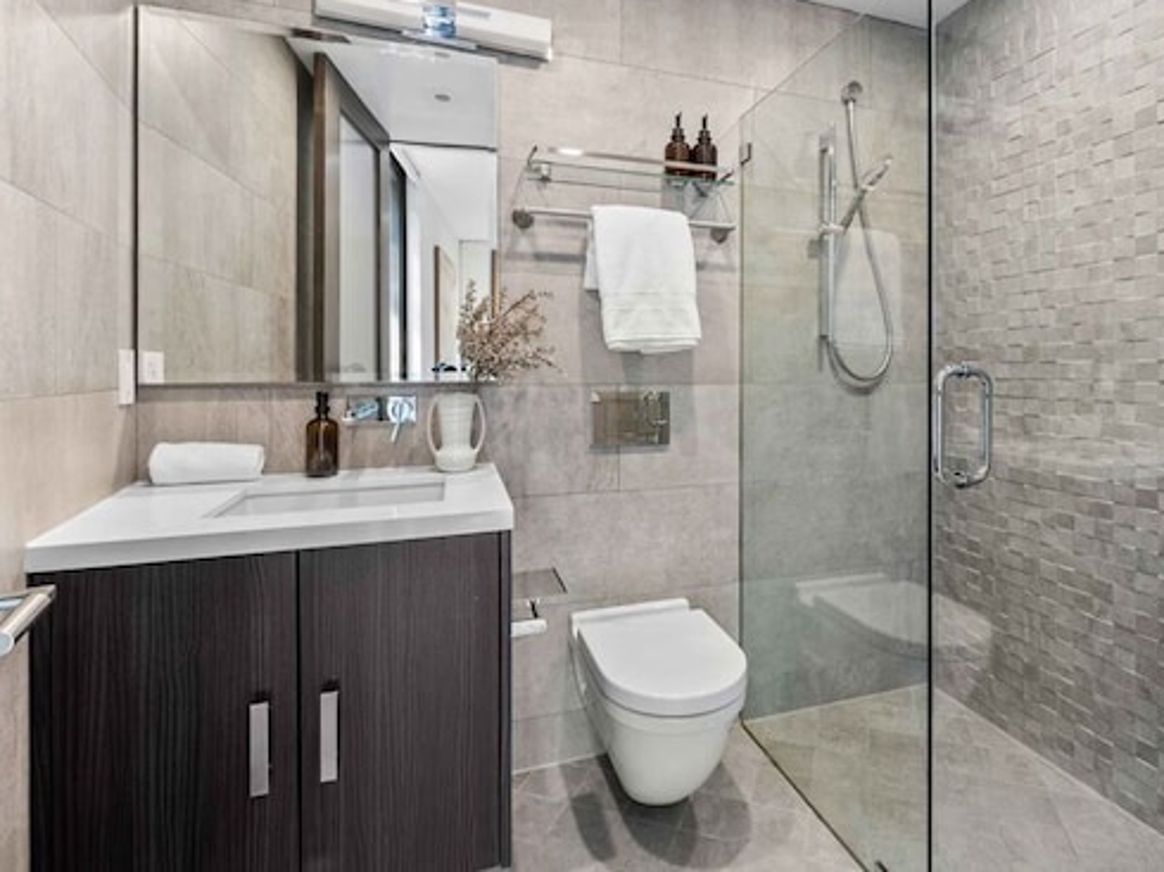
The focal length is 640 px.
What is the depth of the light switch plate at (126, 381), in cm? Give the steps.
Edges: (126, 348), (126, 406)
Physical size ≈ 13.3 cm
Size in the image = 406 - 348 = 58 px
Distance = focal length * physical size / size in the image = 640 * 13.3 / 58 = 146.8 cm
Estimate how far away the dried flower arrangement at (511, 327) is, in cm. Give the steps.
Edges: (475, 285), (475, 383)
Physical size ≈ 27.0 cm
Size in the image = 383 - 285 = 98 px
Distance = focal length * physical size / size in the image = 640 * 27.0 / 98 = 176.3 cm
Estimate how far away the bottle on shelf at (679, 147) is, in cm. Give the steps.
Edges: (677, 112), (677, 175)
Physical size ≈ 19.6 cm
Size in the image = 175 - 112 = 63 px
Distance = focal length * physical size / size in the image = 640 * 19.6 / 63 = 199.1 cm
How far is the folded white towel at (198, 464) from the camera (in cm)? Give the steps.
Edges: (147, 464), (265, 464)
Physical size ≈ 27.6 cm
Size in the image = 265 - 147 = 118 px
Distance = focal length * physical size / size in the image = 640 * 27.6 / 118 = 149.7 cm
